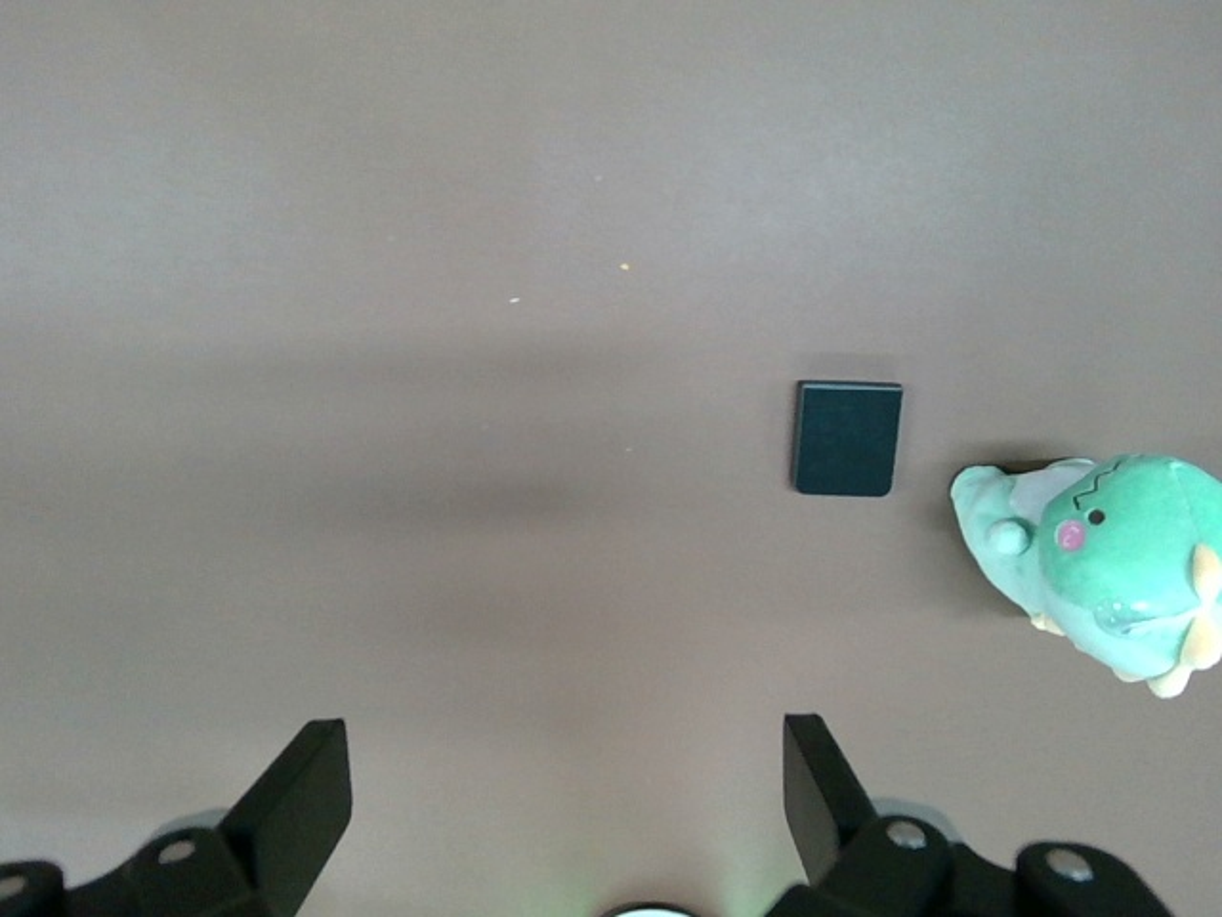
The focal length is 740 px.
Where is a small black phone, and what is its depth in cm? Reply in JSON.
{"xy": [846, 438], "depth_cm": 54.0}
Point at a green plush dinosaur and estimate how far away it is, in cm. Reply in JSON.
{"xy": [1108, 566], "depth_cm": 39.2}
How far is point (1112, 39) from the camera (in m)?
0.46
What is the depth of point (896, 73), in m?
0.48
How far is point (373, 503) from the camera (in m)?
0.58
